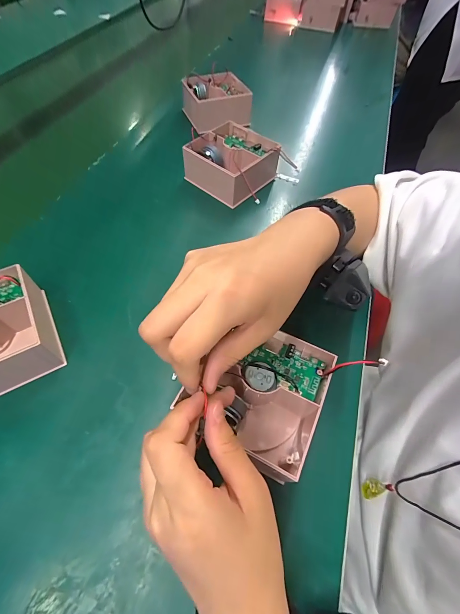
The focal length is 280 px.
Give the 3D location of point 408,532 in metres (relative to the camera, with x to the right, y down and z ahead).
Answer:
(0.142, 0.182, 0.233)

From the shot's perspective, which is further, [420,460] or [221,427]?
[420,460]

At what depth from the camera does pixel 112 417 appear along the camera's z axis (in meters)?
0.24

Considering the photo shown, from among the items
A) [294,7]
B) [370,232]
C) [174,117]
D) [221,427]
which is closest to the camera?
[221,427]

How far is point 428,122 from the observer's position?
90.6 centimetres

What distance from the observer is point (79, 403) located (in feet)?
0.80

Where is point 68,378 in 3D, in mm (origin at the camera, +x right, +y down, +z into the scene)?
(-156, 69, 254)

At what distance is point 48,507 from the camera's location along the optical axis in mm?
203

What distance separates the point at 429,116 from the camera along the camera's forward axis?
34.60 inches

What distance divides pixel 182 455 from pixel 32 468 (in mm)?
173

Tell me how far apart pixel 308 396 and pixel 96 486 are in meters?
0.18

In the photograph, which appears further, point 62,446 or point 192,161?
point 192,161

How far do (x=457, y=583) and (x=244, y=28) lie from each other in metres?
1.25

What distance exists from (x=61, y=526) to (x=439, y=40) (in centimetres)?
128.0

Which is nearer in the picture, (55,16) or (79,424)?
(79,424)

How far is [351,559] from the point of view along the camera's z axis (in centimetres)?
30.1

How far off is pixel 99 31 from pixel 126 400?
127.7 centimetres

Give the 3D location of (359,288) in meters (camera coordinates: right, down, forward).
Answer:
(0.097, -0.013, 0.221)

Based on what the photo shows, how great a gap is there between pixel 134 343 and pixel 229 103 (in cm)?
43.8

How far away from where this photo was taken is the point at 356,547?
0.30 metres

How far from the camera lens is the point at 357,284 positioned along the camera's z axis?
0.22 m

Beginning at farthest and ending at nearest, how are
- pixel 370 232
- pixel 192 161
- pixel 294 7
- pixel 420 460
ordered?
pixel 294 7 → pixel 192 161 → pixel 370 232 → pixel 420 460

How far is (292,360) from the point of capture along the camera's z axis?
0.807 ft
